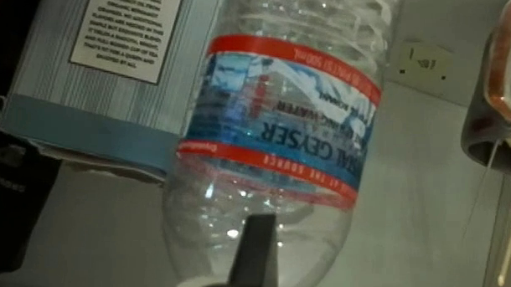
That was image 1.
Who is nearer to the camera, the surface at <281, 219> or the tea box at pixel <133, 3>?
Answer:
The surface at <281, 219>
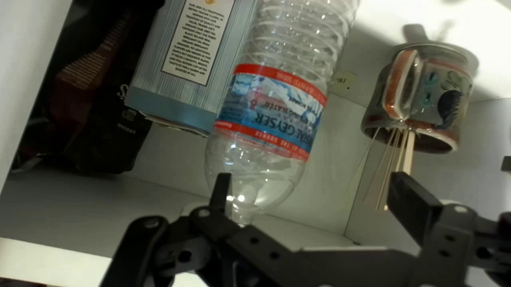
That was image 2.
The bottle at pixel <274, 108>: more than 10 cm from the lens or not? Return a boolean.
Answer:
True
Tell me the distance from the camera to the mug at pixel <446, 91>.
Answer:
23.0 cm
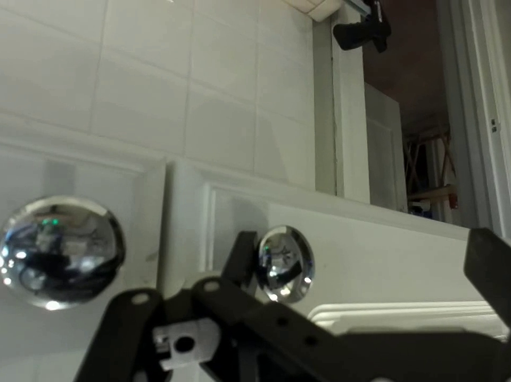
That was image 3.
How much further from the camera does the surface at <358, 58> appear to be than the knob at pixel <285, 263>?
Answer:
61.9 cm
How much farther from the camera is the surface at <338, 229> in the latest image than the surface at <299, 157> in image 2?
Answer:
3.9 cm
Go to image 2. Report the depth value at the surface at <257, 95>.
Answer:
16.0 cm
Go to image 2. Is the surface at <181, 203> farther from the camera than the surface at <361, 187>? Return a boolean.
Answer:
False
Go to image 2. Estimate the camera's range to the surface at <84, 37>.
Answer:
28.7 cm
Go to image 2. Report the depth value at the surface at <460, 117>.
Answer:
23.4 cm
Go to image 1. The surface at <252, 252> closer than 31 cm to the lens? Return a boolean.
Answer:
True
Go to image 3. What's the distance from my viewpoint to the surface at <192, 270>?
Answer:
15.1 cm
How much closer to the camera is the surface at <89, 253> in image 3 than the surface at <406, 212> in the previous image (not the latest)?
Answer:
2.6 cm
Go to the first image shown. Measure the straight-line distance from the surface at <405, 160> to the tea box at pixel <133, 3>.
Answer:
26.1 cm
